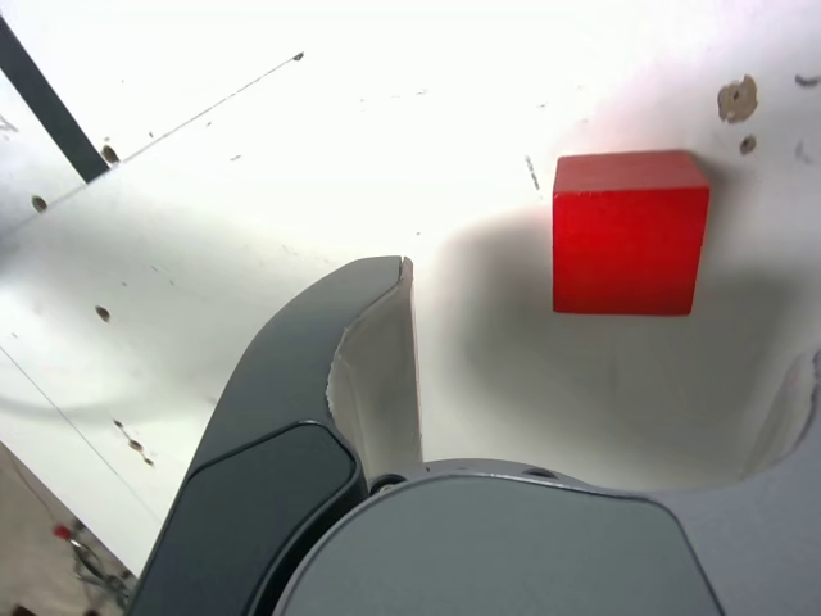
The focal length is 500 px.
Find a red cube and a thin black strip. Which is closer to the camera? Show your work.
Red cube: at (629, 231), depth ~ 14.1 cm
Thin black strip: at (49, 100), depth ~ 22.5 cm
Depths: 14.1 < 22.5
Closer to the camera: red cube
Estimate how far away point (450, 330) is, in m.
0.226
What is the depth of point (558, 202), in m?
0.142
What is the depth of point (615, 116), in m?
0.163
